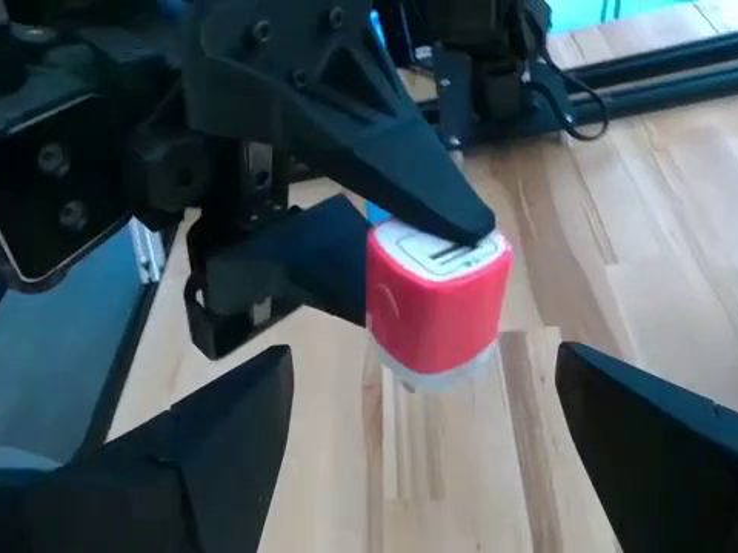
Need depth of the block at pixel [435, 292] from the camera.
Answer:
The camera is 106mm from the block at pixel [435, 292].
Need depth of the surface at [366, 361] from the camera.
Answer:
The camera is 384mm from the surface at [366, 361].
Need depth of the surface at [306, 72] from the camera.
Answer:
The camera is 130mm from the surface at [306, 72].
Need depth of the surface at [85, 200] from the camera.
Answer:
The camera is 140mm from the surface at [85, 200].
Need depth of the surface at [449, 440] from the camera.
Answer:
The camera is 329mm from the surface at [449, 440].
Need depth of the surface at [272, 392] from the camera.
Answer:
The camera is 90mm from the surface at [272, 392].
